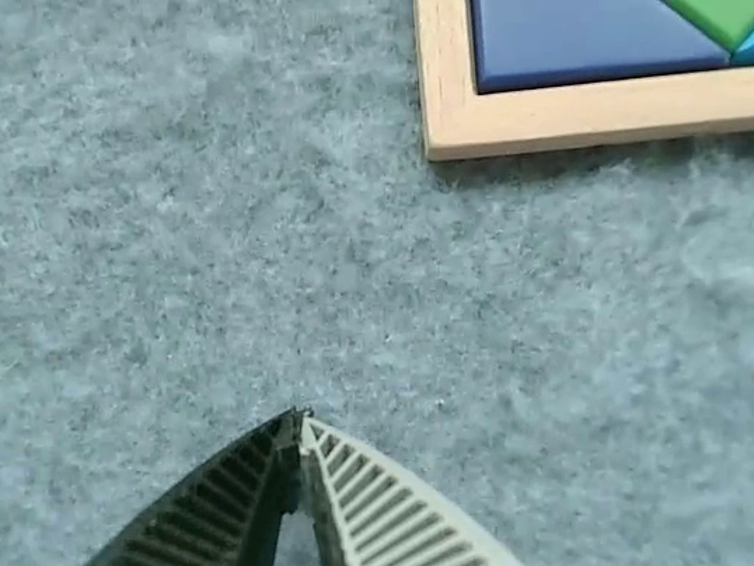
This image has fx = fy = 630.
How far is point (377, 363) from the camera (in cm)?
13.2
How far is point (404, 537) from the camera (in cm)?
9.3
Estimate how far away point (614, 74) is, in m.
0.123
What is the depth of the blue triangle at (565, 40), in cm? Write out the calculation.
Physical size ≈ 4.3 cm
Edge pixels: (474, 47), (700, 30)
Apparent size = sqrt((700 - 474)^2 + (47 - 30)^2) = 227 px
Distance = focal length * physical size / apparent size = 630 * 4.3 / 227 = 11.9 cm
